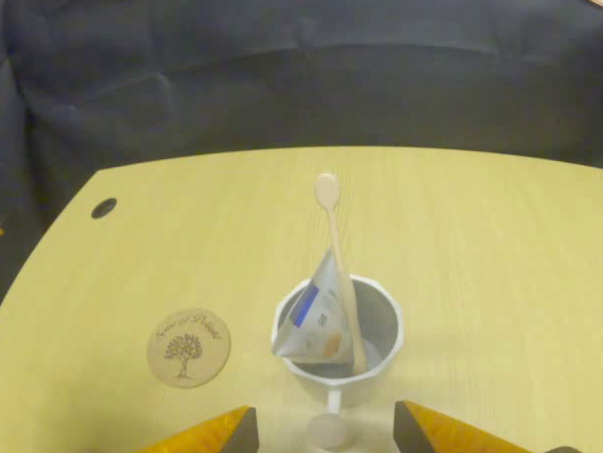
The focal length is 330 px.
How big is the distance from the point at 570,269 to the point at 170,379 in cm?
45.1

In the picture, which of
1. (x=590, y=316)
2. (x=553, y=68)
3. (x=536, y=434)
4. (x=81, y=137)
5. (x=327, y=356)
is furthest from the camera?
(x=81, y=137)

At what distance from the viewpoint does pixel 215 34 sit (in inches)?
19.61

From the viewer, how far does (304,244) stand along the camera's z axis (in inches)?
14.32

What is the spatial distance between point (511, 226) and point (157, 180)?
1.872 feet

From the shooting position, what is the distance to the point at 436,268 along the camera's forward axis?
309 millimetres

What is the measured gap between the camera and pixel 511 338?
0.231m

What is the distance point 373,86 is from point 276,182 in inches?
10.47

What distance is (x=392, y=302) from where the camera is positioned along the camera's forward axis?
0.182 m

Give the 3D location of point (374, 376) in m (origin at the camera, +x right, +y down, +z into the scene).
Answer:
(0.038, 0.089, 0.148)

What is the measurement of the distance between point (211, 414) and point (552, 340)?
0.326 meters

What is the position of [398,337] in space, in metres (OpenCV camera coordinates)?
(0.053, 0.069, 0.161)

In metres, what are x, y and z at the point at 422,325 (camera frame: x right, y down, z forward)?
(0.110, 0.100, 0.262)

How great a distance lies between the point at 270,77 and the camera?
54.6 centimetres

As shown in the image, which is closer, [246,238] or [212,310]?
[212,310]

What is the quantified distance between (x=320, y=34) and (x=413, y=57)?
16.3cm

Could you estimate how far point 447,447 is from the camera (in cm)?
8.0

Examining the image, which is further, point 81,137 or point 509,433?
point 81,137

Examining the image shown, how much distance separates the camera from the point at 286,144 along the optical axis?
2.095 ft

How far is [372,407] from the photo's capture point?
211 millimetres

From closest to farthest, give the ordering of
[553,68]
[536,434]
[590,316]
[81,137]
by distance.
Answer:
[536,434] → [590,316] → [553,68] → [81,137]

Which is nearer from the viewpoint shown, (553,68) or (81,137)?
(553,68)

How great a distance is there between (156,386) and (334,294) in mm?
236
